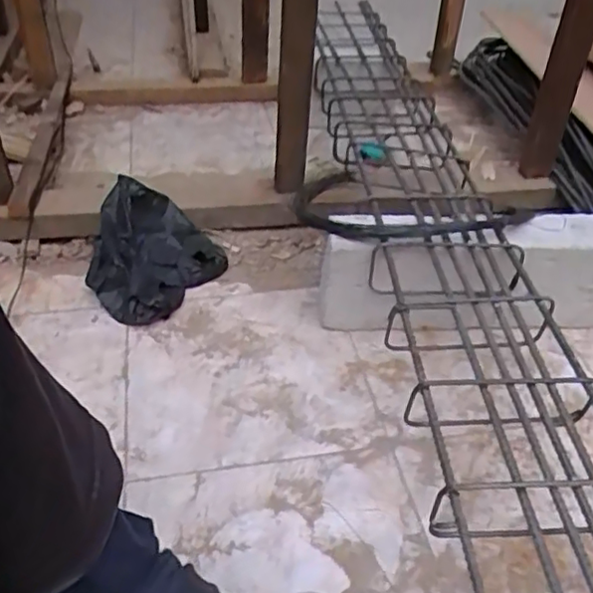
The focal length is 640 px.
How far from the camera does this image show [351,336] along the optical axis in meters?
1.21

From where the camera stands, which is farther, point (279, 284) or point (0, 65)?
point (0, 65)

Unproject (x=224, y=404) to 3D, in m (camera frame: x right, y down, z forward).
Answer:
(-0.119, 0.178, 1.047)

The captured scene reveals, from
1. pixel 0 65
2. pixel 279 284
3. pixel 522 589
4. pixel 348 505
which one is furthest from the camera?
pixel 0 65

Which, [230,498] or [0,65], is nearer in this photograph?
[230,498]

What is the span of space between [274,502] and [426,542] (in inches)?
8.54

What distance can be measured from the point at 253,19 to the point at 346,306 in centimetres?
130.1

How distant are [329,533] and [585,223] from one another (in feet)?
2.34

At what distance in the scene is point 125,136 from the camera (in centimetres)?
182.7

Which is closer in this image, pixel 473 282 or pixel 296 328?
pixel 473 282

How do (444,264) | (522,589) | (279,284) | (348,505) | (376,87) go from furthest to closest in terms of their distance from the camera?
1. (376,87)
2. (279,284)
3. (444,264)
4. (348,505)
5. (522,589)

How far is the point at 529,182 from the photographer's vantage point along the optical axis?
162.7 centimetres

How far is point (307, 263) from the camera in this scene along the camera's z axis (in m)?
1.39

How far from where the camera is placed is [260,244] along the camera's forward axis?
1442 millimetres

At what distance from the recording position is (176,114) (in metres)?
2.00

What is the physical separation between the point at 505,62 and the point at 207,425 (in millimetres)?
1643

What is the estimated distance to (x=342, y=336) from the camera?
1.20m

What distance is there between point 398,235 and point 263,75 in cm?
128.0

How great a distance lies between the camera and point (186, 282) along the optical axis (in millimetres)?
1302

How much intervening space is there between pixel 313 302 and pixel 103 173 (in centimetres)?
76.7

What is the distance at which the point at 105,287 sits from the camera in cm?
122.5

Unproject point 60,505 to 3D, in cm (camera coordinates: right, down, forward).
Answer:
(-11.1, 9.8, 29.8)

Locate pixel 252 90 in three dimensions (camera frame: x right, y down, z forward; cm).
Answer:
(-14.8, -68.8, 211.8)
